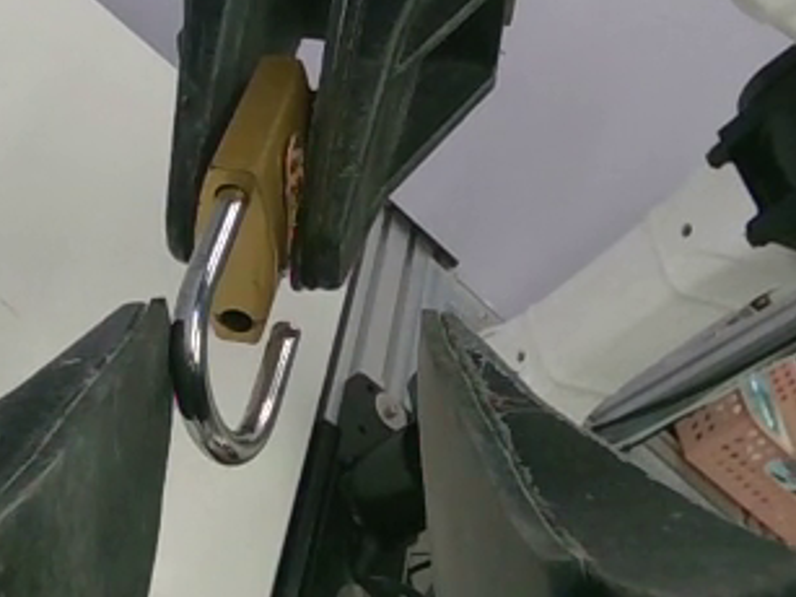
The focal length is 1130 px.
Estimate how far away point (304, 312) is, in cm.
80.7
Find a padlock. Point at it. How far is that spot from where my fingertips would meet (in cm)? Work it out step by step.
Where the fingertips would meet: pixel (298, 323), depth ≈ 14.9 cm
Padlock: pixel (260, 141), depth ≈ 17.0 cm
Ahead = object depth − fingertip depth = 17.0 − 14.9 = 2.1 cm
Right of the fingertips ≈ -0.6 cm
Down from the fingertips ≈ -2.5 cm
Total distance = √(ahead² + right² + down²) = √(2.1² + (-0.6)² + (-2.5)²) = 3.3 cm
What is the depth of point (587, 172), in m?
0.917
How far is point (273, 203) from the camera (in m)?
0.170
